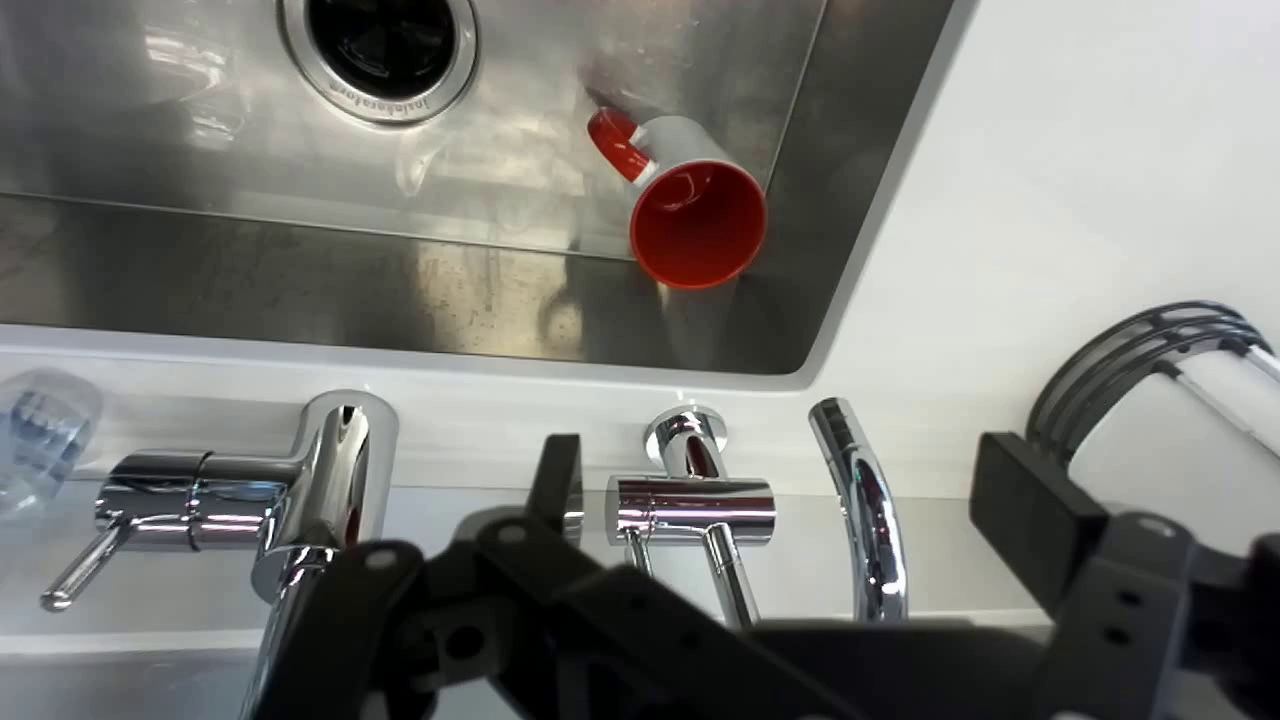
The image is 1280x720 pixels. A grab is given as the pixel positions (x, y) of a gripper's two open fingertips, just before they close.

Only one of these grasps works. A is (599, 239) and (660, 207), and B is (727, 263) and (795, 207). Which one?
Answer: A

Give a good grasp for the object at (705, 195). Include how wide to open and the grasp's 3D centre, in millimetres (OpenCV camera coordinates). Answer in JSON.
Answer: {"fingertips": [[617, 192], [755, 158]], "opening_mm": 90, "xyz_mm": [26, -119, 462]}

